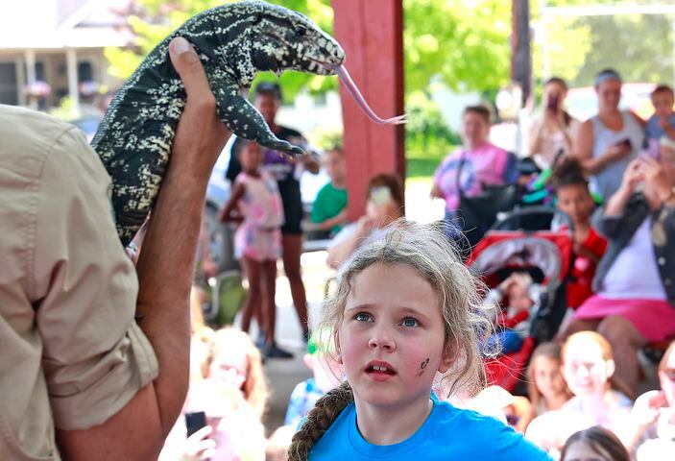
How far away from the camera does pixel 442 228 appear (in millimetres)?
2262

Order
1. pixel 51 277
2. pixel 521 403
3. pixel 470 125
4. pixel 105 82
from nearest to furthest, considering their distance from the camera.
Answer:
1. pixel 51 277
2. pixel 521 403
3. pixel 470 125
4. pixel 105 82

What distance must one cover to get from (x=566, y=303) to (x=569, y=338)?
1653 millimetres

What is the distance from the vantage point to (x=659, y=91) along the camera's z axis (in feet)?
25.6

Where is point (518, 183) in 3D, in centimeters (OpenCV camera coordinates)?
(131, -34, 729)

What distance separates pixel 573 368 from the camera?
13.4 ft

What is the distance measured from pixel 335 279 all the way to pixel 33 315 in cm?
70

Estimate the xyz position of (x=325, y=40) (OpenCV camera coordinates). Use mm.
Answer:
(-26, -394, 2086)

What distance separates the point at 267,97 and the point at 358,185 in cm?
198

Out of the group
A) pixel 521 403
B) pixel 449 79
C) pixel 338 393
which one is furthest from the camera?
pixel 449 79

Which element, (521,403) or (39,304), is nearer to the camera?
(39,304)

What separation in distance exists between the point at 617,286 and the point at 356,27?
204 cm

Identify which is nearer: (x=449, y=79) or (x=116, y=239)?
(x=116, y=239)

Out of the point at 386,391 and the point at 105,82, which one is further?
the point at 105,82

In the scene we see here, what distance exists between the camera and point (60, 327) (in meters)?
1.56

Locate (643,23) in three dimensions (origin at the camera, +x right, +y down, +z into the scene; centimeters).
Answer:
(609, -411, 1995)

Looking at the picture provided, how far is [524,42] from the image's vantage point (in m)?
14.3

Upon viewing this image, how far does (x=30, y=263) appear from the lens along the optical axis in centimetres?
153

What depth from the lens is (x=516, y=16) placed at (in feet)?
42.6

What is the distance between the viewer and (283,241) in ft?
24.6

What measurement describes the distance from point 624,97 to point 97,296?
1488 centimetres

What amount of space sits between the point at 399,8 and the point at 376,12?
126mm

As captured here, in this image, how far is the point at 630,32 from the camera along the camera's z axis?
20.2m
